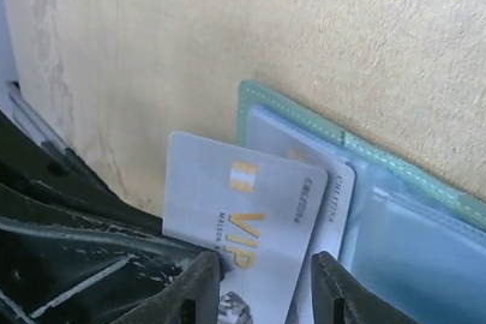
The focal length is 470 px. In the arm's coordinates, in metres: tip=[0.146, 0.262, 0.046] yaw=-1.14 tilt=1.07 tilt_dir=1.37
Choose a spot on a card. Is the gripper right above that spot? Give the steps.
Card: pixel (243, 203)
Spot straight below the gripper: (328, 241)
Error right in the image ≈ -0.020 m
Error up in the image ≈ 0.012 m
Image right, in the arm's axes = (cos(yaw), sin(yaw)) = (cos(-1.14), sin(-1.14)) = (0.418, -0.909)
Image up, in the arm's axes = (-sin(yaw), cos(yaw)) = (0.909, 0.418)
Move = error right · image right + error up · image up = -0.020 · (0.418, -0.909) + 0.012 · (0.909, 0.418) = (0.003, 0.023) m
Goal = tip + move = (0.146, 0.262) + (0.003, 0.023) = (0.149, 0.285) m
Length of the move = √(0.003² + 0.023²) = 0.023 m
Lined up (within 0.02 m)? 0.023 ≥ 0.02, so no
